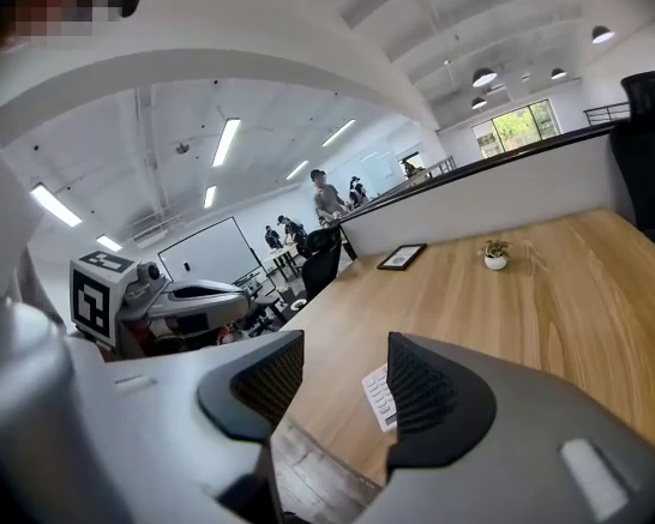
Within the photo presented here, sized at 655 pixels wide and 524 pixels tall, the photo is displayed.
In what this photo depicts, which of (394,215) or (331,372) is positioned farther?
(394,215)

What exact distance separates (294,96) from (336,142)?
2.684 meters

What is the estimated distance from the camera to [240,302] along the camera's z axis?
177mm

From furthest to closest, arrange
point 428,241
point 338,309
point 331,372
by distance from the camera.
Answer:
point 428,241, point 338,309, point 331,372

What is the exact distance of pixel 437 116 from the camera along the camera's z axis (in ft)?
13.558

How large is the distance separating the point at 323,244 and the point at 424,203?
2.082ft

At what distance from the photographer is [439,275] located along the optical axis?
1.726 feet

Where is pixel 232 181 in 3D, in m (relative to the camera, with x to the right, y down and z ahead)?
(-3.180, -2.586, 5.319)

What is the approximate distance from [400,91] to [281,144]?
3.543m

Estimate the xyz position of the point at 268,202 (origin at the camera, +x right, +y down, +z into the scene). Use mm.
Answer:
(-2154, -2124, 6176)

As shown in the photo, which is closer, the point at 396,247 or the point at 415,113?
the point at 396,247

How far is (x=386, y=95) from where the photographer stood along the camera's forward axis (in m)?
1.767

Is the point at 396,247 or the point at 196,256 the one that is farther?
the point at 196,256

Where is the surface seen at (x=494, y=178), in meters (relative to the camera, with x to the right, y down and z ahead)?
(0.594, -0.294, 0.452)

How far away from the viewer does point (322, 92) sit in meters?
3.066

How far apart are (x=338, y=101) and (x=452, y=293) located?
16.783ft

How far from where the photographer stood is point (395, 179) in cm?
457.7

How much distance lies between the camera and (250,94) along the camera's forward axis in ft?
7.712

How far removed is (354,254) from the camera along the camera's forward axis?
114.1cm

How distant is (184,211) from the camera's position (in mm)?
4744

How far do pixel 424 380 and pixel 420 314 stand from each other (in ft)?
1.401

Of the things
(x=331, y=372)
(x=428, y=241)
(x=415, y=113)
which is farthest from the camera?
(x=415, y=113)

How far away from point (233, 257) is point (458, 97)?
7206mm
